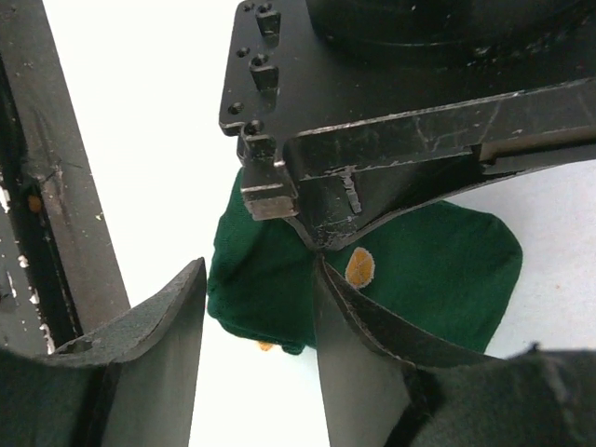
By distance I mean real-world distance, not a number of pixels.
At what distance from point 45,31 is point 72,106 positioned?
1.42 inches

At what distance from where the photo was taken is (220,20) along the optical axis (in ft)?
0.59

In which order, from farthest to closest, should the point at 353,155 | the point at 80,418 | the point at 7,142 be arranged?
the point at 7,142, the point at 353,155, the point at 80,418

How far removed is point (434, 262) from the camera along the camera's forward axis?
185 millimetres

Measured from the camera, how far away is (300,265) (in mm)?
177

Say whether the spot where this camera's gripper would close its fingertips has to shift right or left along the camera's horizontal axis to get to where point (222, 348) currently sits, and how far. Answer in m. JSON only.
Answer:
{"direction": "left", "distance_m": 0.022}

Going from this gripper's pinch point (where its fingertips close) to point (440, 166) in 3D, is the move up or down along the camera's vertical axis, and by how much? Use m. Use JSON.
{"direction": "up", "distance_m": 0.033}

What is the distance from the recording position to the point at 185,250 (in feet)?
0.60

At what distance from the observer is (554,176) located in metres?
0.20

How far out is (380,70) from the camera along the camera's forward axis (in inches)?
2.86

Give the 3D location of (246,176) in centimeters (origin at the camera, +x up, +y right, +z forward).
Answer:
(0.9, -1.0, 7.5)

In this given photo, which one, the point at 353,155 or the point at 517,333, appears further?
the point at 517,333

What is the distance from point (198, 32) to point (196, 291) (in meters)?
0.12

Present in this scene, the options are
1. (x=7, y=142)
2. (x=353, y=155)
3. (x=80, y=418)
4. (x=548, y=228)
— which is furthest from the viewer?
(x=548, y=228)

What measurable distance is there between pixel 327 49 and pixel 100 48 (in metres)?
0.14

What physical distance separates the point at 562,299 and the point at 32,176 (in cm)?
26.5

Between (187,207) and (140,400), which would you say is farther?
(187,207)

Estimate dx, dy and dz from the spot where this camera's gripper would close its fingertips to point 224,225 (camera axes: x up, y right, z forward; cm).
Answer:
(1.6, -1.6, 1.9)

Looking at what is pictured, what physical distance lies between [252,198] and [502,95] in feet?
0.14

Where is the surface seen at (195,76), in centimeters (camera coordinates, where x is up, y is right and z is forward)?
(6.7, -4.7, 18.0)

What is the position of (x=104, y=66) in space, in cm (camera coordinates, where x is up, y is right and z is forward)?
(7.2, -8.8, 17.5)

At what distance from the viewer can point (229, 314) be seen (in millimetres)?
171

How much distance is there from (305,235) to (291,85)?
0.08 m

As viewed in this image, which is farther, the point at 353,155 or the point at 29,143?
the point at 29,143

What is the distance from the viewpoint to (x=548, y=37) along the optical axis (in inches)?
2.61

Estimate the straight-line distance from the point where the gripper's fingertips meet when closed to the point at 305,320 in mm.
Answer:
42

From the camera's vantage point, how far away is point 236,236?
16.6 cm
